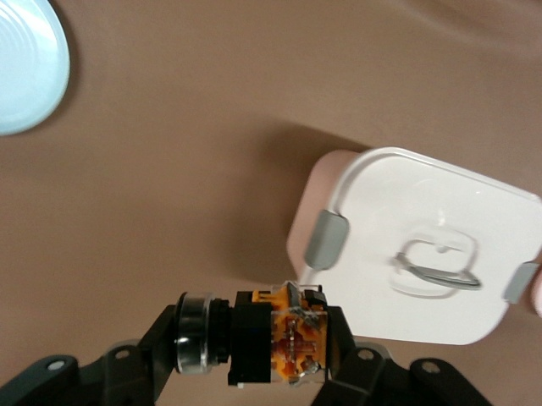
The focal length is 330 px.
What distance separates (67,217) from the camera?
0.43 metres

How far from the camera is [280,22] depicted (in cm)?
41.7

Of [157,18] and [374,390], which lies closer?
[374,390]

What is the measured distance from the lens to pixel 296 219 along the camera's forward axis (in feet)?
1.63

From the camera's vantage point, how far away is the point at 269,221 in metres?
0.50

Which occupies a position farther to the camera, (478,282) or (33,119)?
(478,282)

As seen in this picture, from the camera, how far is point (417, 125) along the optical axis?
1.678ft

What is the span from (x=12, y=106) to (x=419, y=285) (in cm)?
53.1

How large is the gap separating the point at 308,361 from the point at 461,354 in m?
0.77

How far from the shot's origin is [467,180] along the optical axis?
1.243ft

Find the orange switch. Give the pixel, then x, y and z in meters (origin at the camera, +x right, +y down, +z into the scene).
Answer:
(292, 342), at (0.008, 0.057, 0.137)

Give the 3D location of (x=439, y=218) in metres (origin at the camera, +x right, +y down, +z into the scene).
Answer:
(0.198, 0.014, 0.390)

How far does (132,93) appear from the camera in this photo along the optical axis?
0.40 m

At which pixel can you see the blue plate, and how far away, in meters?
(25, 60), 0.360 meters

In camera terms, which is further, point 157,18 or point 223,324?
point 157,18

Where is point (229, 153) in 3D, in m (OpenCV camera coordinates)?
(-0.061, -0.074, 0.456)

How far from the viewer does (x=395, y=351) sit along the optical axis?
67.2cm

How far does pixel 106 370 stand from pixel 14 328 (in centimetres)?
49.0

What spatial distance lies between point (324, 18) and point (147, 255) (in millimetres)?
408
